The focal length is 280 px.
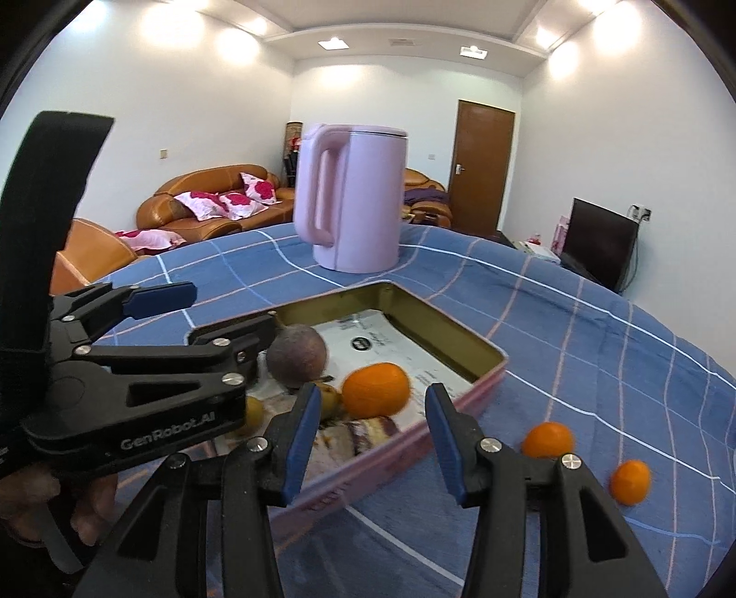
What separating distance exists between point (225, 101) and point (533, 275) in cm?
361.5

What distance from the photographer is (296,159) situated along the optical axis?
347.0 cm

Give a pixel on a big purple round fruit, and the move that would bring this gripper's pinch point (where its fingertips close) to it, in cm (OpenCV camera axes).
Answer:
(297, 357), offset (-5.1, -0.9, 5.7)

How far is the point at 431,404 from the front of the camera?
0.342 feet

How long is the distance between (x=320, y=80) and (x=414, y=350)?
4.837 meters

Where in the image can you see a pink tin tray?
(488, 368)

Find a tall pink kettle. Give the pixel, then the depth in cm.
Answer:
(352, 198), 35.5 cm

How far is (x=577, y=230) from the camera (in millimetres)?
1518

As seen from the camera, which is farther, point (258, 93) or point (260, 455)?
point (258, 93)

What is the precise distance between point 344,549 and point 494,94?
15.730 feet

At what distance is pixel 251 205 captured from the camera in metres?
2.285

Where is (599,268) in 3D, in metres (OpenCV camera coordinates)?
(1.361, -0.285, 1.263)

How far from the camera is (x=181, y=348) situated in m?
0.089

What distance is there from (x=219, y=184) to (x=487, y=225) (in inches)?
146.98

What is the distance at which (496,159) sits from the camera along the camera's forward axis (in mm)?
3450

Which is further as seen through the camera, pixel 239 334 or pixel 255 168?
pixel 255 168

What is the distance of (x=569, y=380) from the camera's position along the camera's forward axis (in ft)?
0.764

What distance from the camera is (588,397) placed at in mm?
211

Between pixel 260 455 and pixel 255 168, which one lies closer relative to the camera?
pixel 260 455

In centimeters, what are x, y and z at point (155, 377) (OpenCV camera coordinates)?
(-6.9, 2.0, 7.0)
